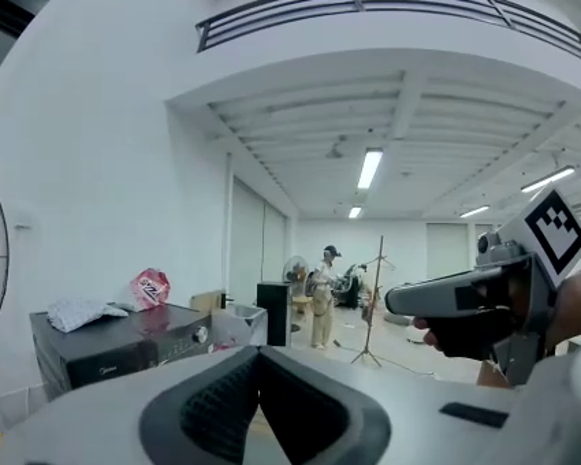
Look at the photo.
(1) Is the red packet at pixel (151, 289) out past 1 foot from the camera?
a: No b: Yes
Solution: b
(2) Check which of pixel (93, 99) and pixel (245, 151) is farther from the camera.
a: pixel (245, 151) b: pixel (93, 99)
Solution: a
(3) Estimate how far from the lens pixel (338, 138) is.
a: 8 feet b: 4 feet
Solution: a
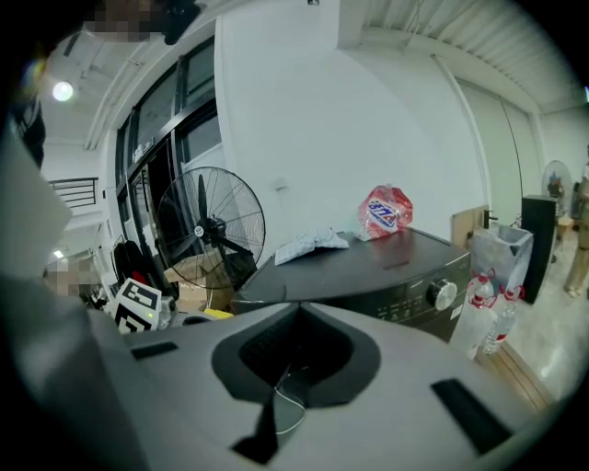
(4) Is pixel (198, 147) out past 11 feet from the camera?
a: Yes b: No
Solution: b
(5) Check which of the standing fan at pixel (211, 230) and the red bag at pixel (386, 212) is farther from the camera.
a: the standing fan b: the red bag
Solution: a
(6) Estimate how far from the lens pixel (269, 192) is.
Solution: 3 feet.
